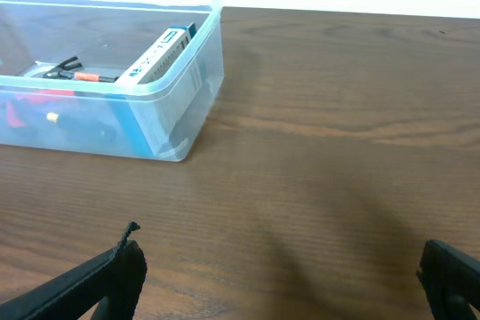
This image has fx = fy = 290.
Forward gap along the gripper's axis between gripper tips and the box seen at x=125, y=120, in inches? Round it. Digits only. 7
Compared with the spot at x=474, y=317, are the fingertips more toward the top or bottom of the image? top
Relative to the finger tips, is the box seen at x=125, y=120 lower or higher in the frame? higher
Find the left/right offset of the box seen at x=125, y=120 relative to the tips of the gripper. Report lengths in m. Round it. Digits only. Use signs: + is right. -0.14
